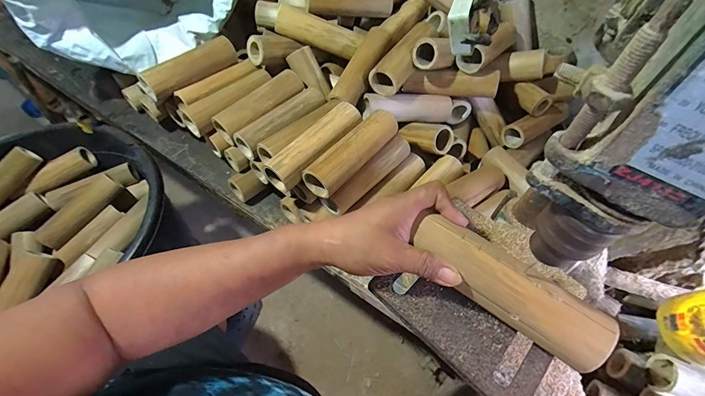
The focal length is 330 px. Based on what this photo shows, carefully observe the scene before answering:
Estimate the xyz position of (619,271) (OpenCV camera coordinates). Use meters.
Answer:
(0.534, 0.148, 0.658)

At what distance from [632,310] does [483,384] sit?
0.65 m

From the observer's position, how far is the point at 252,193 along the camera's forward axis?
0.63 m

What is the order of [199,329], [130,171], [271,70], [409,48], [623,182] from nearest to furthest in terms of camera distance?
[623,182]
[199,329]
[409,48]
[271,70]
[130,171]

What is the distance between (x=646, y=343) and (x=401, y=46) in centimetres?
69.3

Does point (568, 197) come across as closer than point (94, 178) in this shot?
Yes

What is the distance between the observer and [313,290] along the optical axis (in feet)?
3.59

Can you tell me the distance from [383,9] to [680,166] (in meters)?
0.68

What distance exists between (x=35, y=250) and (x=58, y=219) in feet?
0.24

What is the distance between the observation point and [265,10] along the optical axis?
2.407 feet

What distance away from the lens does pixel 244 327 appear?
99.0cm

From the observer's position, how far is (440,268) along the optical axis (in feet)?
0.93

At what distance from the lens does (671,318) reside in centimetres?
43.9

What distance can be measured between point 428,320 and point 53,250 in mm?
814

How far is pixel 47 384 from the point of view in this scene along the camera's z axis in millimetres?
229

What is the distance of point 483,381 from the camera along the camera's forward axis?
0.27 meters

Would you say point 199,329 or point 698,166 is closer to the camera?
point 698,166

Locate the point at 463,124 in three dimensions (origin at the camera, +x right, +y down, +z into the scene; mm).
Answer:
(243, -161, 721)

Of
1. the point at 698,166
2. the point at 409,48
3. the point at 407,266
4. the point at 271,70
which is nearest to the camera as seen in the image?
the point at 698,166

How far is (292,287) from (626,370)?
2.824 feet

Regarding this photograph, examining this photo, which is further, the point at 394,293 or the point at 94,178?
the point at 94,178

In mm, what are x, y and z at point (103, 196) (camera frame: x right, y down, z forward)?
(-557, -4, 736)

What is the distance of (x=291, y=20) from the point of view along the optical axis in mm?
661
